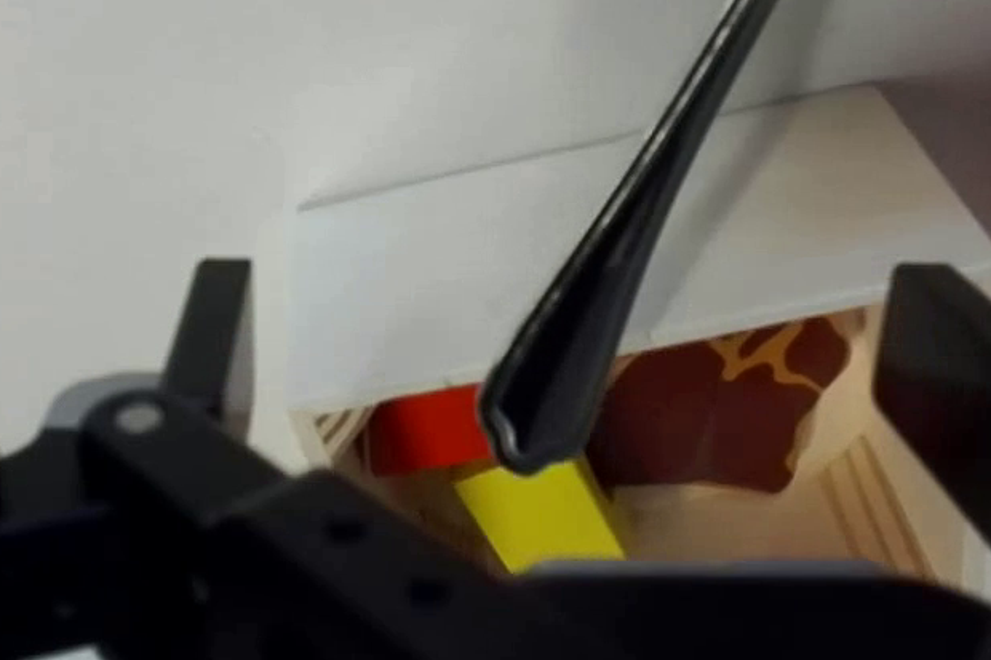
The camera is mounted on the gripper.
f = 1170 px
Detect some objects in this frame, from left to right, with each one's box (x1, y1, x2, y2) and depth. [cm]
- red block: [363, 385, 491, 476], 26.0 cm
- yellow block: [454, 459, 625, 572], 29.6 cm

